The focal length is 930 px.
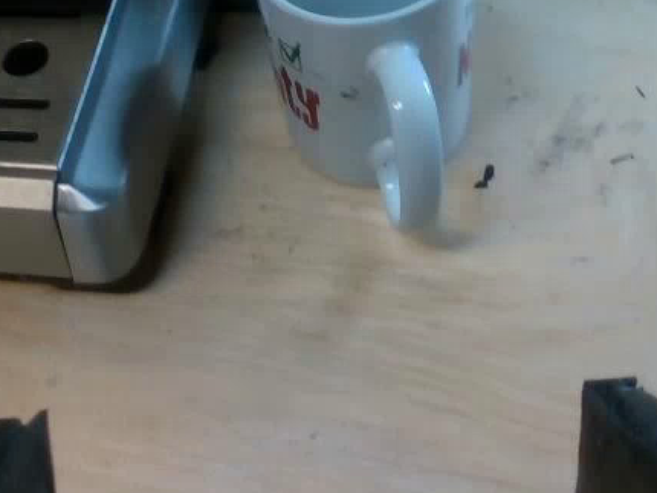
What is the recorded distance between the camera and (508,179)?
397mm

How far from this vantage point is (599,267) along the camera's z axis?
37.1 centimetres

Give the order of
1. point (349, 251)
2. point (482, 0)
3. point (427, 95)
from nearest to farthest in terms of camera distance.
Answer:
point (427, 95)
point (349, 251)
point (482, 0)

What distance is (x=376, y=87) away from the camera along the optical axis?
341 millimetres

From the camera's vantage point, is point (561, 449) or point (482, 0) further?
point (482, 0)

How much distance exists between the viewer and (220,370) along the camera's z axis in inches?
14.21

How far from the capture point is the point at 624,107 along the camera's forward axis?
0.41m

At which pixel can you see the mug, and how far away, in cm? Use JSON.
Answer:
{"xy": [356, 25], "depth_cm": 31.9}

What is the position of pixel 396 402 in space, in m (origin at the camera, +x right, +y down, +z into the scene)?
(0.025, 0.058, 0.348)

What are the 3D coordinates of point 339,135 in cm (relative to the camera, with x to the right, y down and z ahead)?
(0.5, -4.4, 37.1)

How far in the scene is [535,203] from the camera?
39.0 cm

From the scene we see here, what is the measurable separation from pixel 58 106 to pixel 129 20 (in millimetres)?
51

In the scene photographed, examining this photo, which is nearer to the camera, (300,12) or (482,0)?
(300,12)

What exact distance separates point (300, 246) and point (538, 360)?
10.6 centimetres

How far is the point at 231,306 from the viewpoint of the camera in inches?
14.80

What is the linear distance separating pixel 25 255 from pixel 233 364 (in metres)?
0.09

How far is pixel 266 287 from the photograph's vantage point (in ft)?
1.24

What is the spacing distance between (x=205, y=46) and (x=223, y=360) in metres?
0.17
